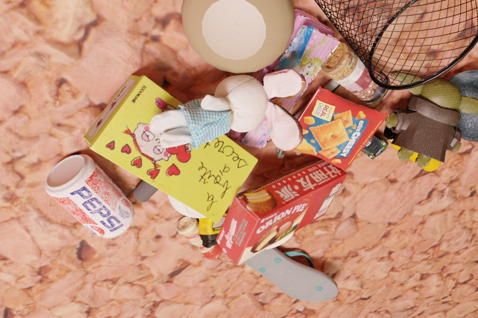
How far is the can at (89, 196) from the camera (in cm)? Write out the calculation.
Edge pixels: (57, 164), (124, 231)
Real size across the view ~ 15.1 cm
Size in pixels = sqrt((124 - 57)**2 + (231 - 164)**2) = 95 px
Focal length ~ 460 px
Distance = focal length * real size / size in pixels = 460 * 15.1 / 95 = 73.1 cm
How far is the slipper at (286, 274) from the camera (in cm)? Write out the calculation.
Edge pixels: (253, 256), (332, 297)
Real size across the view ~ 19.7 cm
Size in pixels = sqrt((332 - 253)**2 + (297 - 256)**2) = 89 px
Distance = focal length * real size / size in pixels = 460 * 19.7 / 89 = 101.8 cm
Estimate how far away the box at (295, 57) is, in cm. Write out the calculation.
Edge pixels: (320, 22), (238, 141)
Real size across the view ~ 22.1 cm
Size in pixels = sqrt((320 - 238)**2 + (141 - 22)**2) = 145 px
Distance = focal length * real size / size in pixels = 460 * 22.1 / 145 = 70.1 cm
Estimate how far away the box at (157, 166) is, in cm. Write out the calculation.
Edge pixels: (107, 104), (237, 192)
Real size across the view ~ 23.0 cm
Size in pixels = sqrt((237 - 107)**2 + (192 - 104)**2) = 157 px
Distance = focal length * real size / size in pixels = 460 * 23.0 / 157 = 67.4 cm
